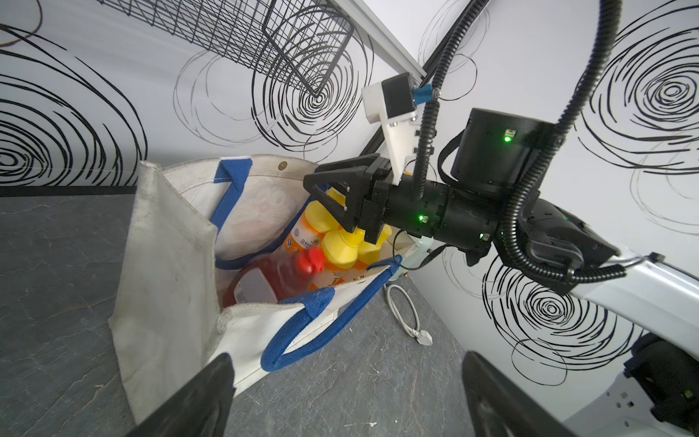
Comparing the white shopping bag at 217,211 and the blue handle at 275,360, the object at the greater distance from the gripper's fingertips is the white shopping bag.
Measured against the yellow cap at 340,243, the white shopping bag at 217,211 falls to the left in the image.
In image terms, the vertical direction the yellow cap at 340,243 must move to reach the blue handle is down.
